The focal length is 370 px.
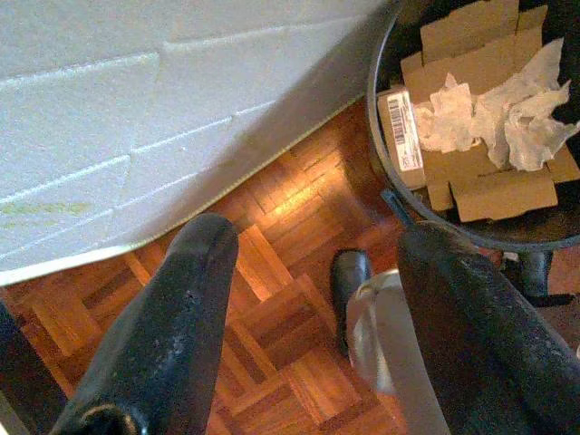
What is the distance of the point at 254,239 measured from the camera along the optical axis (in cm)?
65.5

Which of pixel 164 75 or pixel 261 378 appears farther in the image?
pixel 261 378

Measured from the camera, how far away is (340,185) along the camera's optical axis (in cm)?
62.9

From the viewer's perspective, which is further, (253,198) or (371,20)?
(253,198)

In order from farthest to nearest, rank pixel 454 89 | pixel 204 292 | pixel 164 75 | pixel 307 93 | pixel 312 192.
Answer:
pixel 312 192 → pixel 454 89 → pixel 307 93 → pixel 164 75 → pixel 204 292

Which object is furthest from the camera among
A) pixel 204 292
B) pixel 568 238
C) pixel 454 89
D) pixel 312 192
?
pixel 312 192

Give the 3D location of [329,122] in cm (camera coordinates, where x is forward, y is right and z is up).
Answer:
(62.0, 6.5, 15.7)

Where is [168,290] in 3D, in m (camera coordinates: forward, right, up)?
(0.066, -0.022, -0.013)

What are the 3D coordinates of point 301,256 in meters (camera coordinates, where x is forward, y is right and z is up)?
(0.647, 0.018, -0.071)

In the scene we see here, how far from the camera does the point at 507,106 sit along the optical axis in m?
0.441

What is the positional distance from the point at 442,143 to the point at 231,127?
28.8cm

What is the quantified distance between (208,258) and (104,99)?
0.486 feet

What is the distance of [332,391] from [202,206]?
0.404m

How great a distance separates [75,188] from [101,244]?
0.734 ft

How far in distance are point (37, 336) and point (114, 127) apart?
709mm

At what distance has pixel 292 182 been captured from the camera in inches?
25.13

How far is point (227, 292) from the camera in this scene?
97 millimetres

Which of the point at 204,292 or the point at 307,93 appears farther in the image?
the point at 307,93

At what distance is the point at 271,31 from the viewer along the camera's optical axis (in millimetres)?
233

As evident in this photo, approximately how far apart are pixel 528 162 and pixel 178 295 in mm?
450

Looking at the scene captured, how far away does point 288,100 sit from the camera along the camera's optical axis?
1.268 ft

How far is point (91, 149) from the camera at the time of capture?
0.722ft

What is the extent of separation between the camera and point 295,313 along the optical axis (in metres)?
0.655
